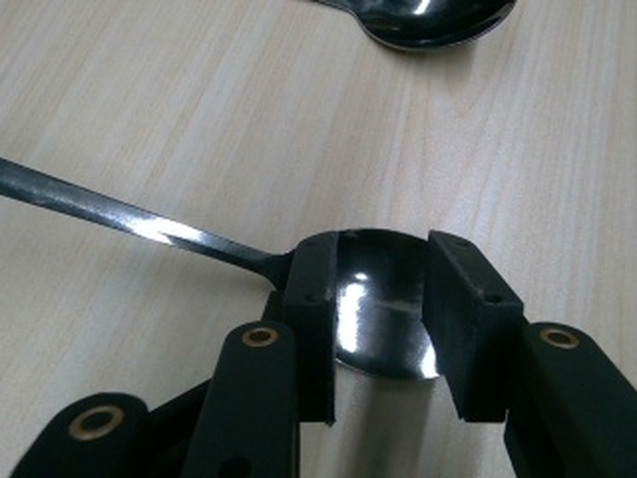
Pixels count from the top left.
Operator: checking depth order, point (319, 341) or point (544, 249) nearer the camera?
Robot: Point (319, 341).
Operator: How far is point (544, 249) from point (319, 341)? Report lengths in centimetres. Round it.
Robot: 8 cm.
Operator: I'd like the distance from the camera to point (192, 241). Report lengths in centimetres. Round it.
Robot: 10 cm.
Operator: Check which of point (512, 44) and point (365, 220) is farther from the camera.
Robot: Point (512, 44).
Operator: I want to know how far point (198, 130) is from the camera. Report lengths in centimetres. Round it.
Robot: 13 cm.
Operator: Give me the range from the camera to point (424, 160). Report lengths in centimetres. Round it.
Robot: 13 cm.
